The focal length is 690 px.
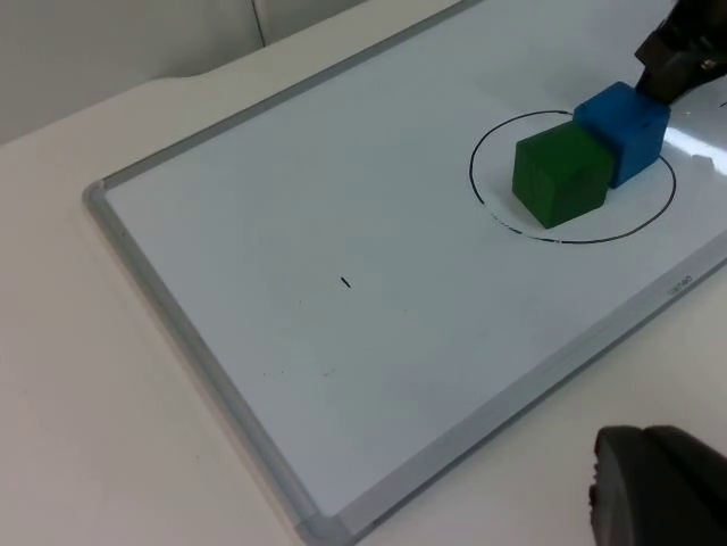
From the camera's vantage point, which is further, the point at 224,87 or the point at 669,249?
the point at 224,87

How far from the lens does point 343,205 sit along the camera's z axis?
1.833 feet

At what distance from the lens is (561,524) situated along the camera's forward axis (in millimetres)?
380

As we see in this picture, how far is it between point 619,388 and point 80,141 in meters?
0.521

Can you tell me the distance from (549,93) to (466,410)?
327mm

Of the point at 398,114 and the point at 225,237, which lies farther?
the point at 398,114

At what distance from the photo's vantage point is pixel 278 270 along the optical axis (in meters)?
0.522

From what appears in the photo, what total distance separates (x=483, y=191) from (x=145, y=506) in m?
0.331

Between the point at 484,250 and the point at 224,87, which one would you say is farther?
the point at 224,87

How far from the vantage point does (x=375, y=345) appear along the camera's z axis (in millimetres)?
468

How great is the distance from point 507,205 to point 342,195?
0.132m

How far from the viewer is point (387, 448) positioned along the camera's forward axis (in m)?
0.418

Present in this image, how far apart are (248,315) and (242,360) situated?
0.124 feet

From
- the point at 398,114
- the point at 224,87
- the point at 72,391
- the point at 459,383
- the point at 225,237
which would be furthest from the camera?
the point at 224,87

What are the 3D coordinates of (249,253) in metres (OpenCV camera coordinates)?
(-0.091, -0.025, 0.537)

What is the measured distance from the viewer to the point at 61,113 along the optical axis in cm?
69.4

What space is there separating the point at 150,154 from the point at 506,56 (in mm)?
344

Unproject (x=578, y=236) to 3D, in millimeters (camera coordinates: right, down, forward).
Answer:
(154, -36, 509)

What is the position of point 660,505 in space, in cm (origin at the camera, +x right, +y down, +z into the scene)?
(3.8, 2.8, 9.0)

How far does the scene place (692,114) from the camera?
1.907ft

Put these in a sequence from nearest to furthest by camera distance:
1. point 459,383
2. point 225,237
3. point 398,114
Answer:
point 459,383
point 225,237
point 398,114

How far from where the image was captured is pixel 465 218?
53.4cm

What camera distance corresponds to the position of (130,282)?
534mm
